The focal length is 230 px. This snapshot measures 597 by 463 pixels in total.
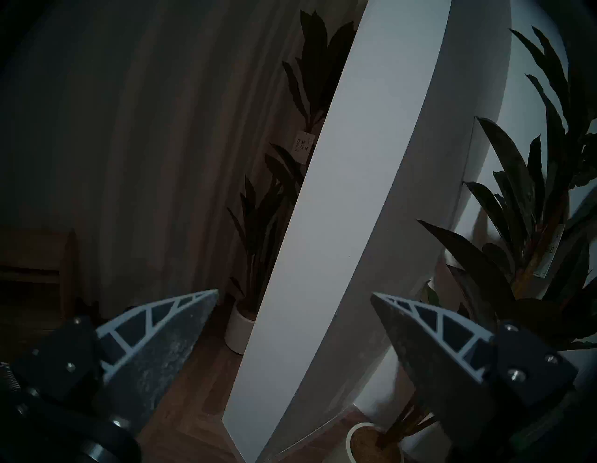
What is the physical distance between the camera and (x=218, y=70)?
0.87 meters

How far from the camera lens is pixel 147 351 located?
62 millimetres

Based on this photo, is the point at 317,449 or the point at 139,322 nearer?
the point at 139,322

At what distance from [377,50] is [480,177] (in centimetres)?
63.0

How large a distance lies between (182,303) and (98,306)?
1284mm

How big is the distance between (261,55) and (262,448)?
1.48 m

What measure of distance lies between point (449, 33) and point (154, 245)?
3.993ft

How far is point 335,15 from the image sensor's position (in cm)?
107.8

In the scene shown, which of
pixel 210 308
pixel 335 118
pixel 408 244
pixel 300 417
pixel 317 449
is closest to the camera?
pixel 210 308

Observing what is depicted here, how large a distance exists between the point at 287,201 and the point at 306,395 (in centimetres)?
75.8

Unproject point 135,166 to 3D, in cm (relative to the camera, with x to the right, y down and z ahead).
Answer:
(-63.2, -24.9, 83.0)

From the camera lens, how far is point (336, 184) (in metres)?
0.45

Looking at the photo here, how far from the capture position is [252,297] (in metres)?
1.10

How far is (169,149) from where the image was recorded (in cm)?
88.3

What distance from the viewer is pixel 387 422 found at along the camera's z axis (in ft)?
2.85

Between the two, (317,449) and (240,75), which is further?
(240,75)

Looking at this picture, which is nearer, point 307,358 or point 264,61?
point 307,358

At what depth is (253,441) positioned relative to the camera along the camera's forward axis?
1.913 feet

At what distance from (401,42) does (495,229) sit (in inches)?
27.24

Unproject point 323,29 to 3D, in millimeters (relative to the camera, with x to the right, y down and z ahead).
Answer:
(113, -797, 795)

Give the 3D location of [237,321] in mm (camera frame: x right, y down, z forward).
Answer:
(-266, 425, 1029)

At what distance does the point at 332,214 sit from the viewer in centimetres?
45.3

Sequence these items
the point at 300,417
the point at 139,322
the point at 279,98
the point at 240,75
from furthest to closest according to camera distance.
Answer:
1. the point at 279,98
2. the point at 240,75
3. the point at 300,417
4. the point at 139,322
